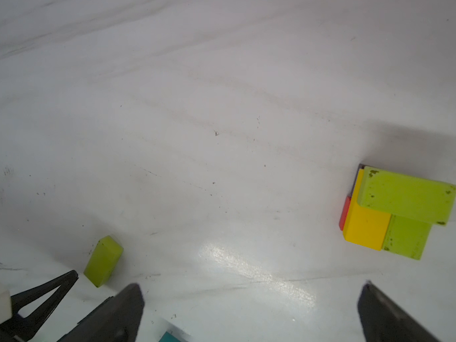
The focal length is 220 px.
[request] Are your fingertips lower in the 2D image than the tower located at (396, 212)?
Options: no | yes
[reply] yes
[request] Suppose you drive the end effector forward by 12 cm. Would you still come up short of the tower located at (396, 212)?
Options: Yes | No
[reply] No
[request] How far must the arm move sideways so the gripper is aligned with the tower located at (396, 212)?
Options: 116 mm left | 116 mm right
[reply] 116 mm right
